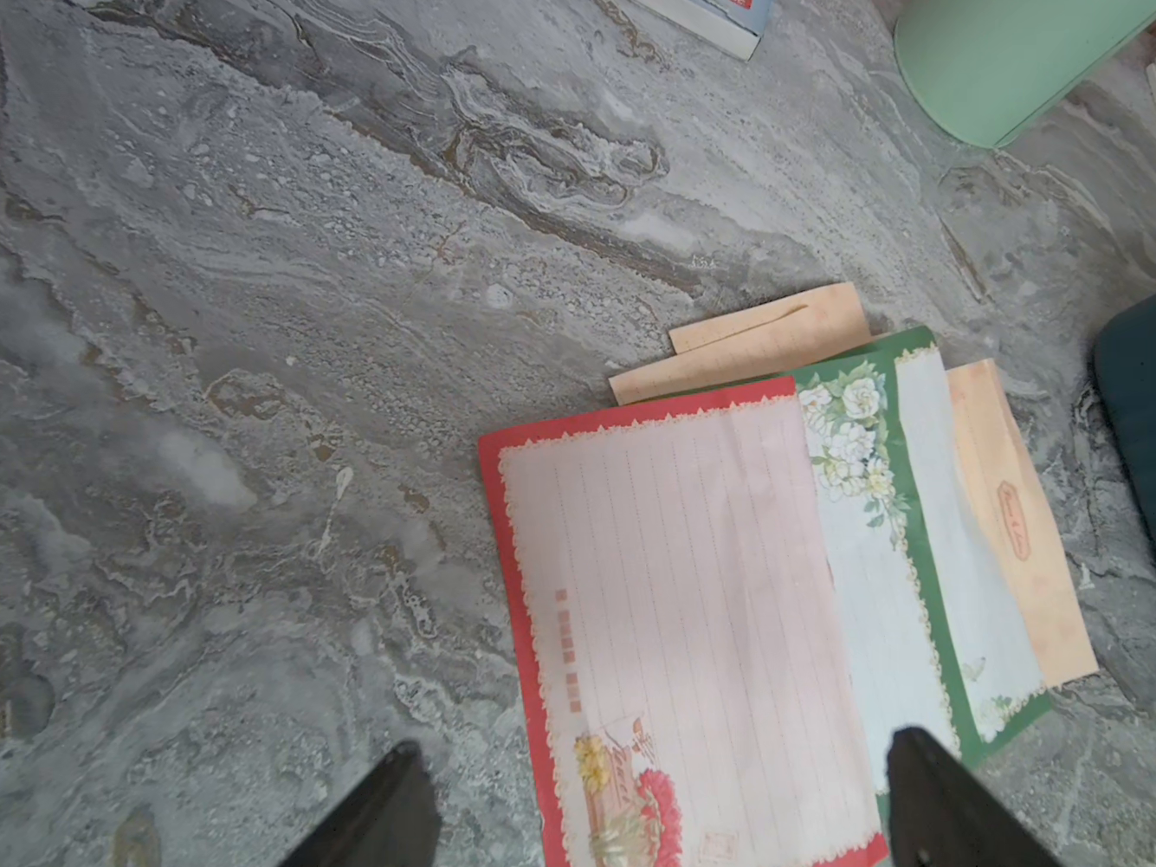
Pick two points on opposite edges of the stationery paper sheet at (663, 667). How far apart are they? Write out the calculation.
Real size: about 12.2 cm
Edge pixels: (523, 694), (842, 634)
Size in pixels = sqrt((842 - 523)^2 + (694 - 634)^2) = 325 px
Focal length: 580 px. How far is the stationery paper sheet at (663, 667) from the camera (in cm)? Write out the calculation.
Distance = focal length * real size / size in pixels = 580 * 12.2 / 325 = 21.8 cm
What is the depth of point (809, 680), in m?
0.22
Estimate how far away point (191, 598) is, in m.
0.18
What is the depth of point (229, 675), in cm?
17.7
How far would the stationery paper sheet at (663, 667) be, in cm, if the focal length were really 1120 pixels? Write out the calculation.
Distance = focal length * real size / size in pixels = 1120 * 12.2 / 325 = 42.0 cm
